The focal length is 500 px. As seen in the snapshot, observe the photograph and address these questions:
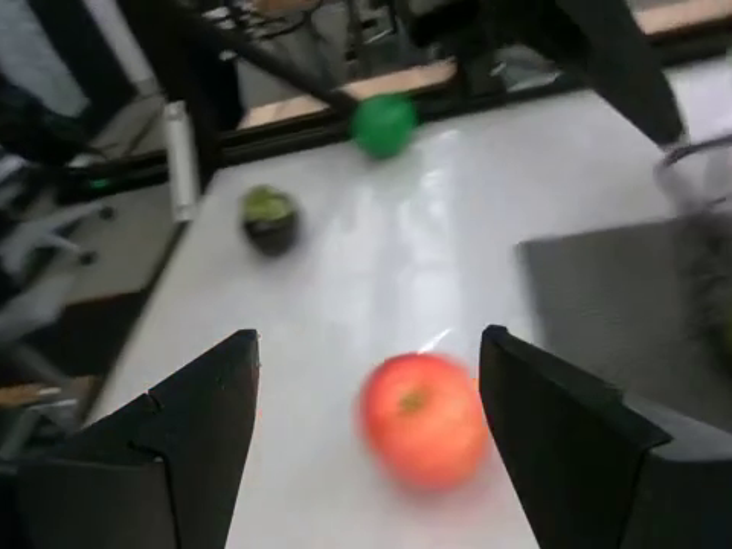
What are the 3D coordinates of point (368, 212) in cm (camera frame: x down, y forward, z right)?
(-6.6, 52.8, 0.1)

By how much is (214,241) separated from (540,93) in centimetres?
42.9

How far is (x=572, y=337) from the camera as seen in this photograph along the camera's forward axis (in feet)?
1.154

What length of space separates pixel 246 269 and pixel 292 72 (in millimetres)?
281

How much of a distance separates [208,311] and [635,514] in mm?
454

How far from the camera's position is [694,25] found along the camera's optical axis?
613 mm

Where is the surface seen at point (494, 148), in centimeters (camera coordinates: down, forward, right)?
(-13.9, 55.5, 14.1)

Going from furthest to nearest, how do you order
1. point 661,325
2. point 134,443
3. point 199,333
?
1. point 199,333
2. point 661,325
3. point 134,443

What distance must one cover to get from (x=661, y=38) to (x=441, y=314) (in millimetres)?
494

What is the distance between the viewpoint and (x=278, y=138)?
2.335ft

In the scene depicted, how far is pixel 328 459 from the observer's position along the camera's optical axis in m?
0.329

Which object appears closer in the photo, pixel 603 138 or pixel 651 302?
pixel 651 302

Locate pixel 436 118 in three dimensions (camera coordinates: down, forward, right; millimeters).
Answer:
(-201, 640, 90)

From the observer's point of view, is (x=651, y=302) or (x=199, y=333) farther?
(x=199, y=333)

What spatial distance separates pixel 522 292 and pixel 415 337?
0.298 ft

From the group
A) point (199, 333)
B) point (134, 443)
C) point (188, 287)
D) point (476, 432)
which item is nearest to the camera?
point (134, 443)

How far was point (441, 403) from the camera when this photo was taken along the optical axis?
0.264m

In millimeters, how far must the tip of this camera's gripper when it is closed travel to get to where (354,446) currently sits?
243

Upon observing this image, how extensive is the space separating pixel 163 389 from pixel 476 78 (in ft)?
1.990

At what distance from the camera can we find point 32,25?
9.464 feet

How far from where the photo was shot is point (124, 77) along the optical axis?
360.2 cm

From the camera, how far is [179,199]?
0.643 m

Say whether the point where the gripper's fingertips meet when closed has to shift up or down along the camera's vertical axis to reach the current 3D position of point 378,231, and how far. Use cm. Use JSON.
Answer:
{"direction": "up", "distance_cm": 6.2}

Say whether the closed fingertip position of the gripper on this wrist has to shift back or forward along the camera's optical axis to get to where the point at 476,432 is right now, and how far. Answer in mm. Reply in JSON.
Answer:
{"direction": "forward", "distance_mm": 154}

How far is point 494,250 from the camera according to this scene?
1.434 feet

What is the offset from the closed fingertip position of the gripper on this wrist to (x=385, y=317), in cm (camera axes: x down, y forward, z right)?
(1.8, 30.3, 1.2)

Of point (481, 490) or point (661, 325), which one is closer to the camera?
point (481, 490)
